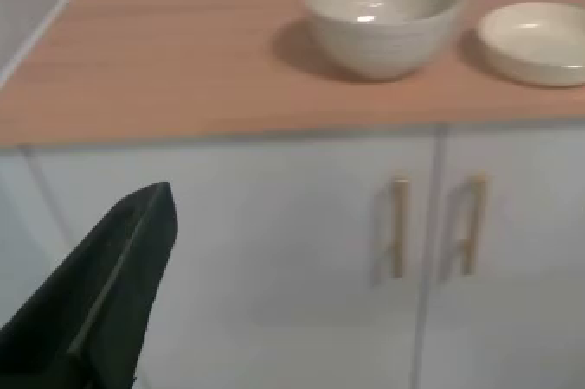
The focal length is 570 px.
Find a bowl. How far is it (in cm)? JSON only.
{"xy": [383, 4], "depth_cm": 55.3}
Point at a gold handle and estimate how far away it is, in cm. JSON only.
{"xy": [478, 184], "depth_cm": 55.6}
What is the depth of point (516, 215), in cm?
59.4
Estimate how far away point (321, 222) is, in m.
0.58
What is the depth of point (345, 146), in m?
0.51
